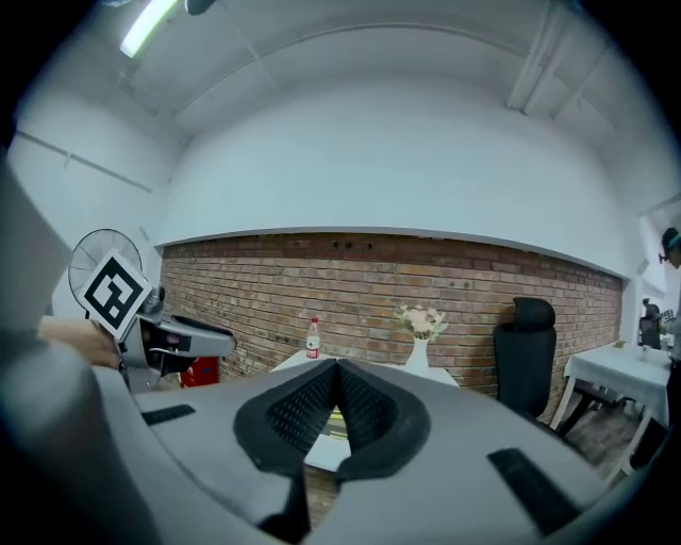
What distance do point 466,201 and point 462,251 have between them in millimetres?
256

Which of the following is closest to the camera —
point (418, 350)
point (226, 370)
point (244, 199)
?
point (418, 350)

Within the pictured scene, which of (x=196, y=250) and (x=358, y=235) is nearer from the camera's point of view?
(x=358, y=235)

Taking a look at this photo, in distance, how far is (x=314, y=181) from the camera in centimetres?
78.5

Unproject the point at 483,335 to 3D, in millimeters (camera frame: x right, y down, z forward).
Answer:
(751, 318, 653)

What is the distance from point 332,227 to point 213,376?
1.39m

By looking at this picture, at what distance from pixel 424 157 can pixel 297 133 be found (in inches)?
32.22

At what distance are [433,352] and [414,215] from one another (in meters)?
0.68

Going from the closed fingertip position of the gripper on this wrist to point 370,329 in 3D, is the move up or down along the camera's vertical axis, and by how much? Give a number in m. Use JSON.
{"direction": "down", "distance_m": 0.222}

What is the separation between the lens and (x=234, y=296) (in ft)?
3.27

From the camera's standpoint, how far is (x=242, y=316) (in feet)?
3.17

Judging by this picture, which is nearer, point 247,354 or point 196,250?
point 247,354

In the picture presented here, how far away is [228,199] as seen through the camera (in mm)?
920

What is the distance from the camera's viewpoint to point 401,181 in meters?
0.69

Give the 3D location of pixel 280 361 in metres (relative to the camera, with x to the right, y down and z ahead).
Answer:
(-0.365, 0.521, 0.875)

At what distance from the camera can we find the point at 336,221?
73.8cm

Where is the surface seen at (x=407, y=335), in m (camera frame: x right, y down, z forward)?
(0.332, 0.303, 0.747)

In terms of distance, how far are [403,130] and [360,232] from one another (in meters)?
0.68

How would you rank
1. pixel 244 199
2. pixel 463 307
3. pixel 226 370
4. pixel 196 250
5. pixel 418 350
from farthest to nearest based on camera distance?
1. pixel 196 250
2. pixel 226 370
3. pixel 244 199
4. pixel 463 307
5. pixel 418 350

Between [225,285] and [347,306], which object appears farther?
[225,285]

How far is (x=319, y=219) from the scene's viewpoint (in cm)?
75.7

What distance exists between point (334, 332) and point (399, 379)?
791mm

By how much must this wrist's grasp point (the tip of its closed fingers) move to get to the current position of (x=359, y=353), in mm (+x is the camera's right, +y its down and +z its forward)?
(102, 356, 680)

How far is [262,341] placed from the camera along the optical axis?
0.92 metres

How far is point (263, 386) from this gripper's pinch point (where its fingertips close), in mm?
51

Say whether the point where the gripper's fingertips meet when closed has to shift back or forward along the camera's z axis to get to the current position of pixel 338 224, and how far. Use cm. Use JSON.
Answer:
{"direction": "forward", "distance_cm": 62.9}

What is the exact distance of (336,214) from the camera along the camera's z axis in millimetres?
742
